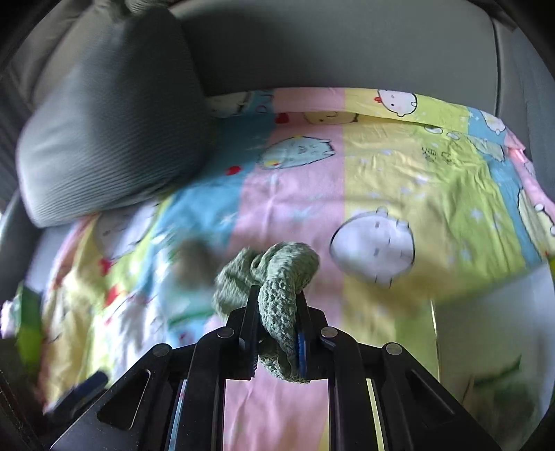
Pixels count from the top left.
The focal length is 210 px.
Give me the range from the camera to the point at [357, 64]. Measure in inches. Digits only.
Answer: 9.8
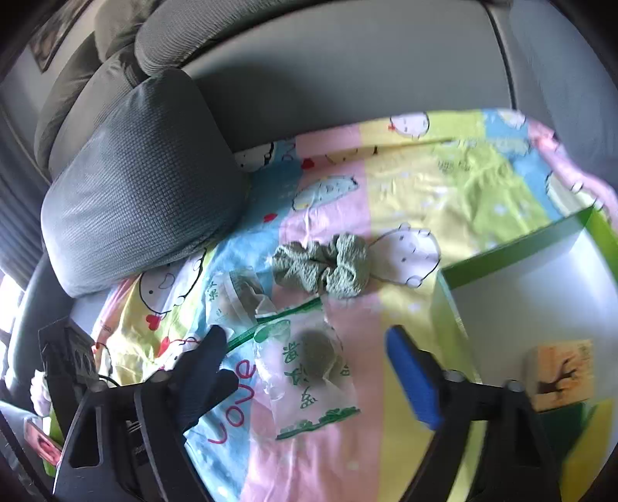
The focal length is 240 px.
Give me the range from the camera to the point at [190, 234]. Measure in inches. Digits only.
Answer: 13.2
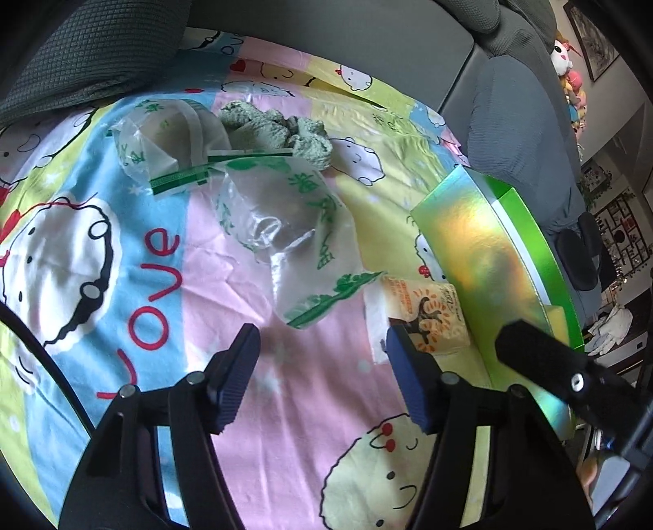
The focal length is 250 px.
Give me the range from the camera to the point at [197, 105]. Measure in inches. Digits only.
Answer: 4.6
